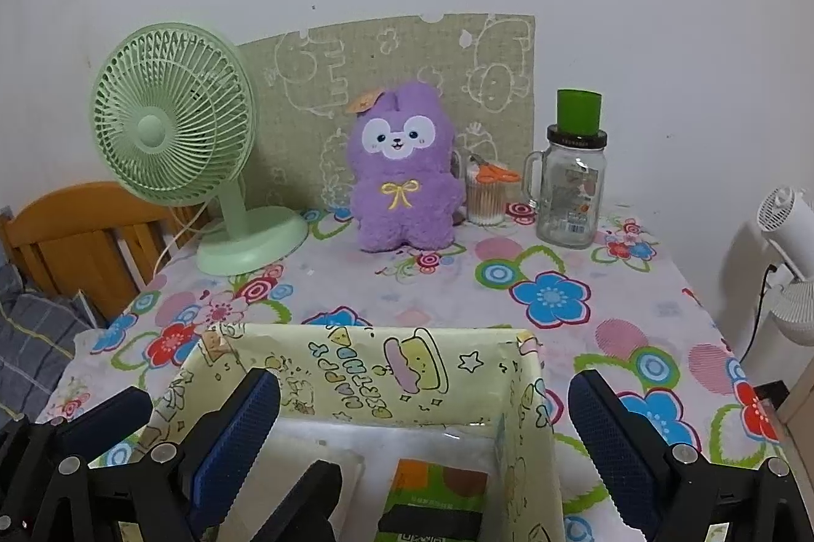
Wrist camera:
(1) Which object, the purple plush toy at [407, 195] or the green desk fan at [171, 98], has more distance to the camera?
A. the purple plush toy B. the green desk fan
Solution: A
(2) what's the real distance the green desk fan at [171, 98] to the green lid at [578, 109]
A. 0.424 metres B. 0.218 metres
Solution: A
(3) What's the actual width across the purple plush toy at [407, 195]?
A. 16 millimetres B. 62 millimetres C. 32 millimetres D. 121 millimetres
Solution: D
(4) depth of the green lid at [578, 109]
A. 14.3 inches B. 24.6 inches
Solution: A
